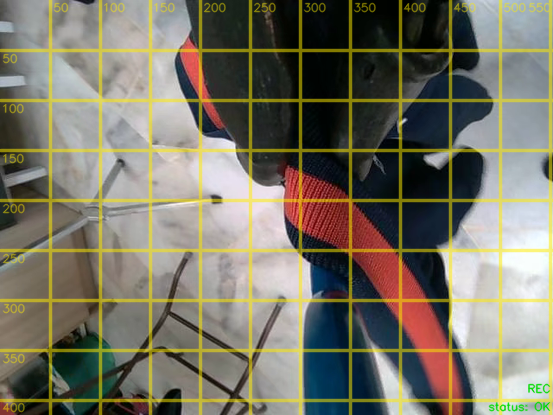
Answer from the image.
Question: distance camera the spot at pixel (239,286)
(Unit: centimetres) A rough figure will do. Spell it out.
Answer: One hundred twenty-four centimetres.

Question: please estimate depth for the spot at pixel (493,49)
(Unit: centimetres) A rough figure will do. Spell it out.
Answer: Sixty-five centimetres.

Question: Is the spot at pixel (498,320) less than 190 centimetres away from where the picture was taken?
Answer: Yes.

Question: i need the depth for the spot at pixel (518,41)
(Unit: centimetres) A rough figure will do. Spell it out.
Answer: Sixty-four centimetres.

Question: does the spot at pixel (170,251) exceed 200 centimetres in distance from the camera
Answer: No.

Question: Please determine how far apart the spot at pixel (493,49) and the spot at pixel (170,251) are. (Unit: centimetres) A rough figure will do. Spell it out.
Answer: One hundred eighteen centimetres.

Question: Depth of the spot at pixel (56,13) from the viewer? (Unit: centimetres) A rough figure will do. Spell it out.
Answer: One hundred fourteen centimetres.

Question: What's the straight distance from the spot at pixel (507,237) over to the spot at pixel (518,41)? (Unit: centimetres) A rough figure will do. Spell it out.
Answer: Forty-one centimetres.

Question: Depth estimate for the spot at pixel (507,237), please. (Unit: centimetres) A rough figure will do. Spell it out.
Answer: Seventy-seven centimetres.

